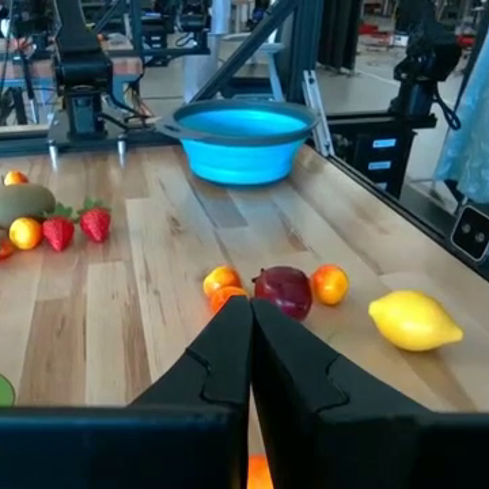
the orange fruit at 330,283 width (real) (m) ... 0.03
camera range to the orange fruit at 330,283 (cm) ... 37
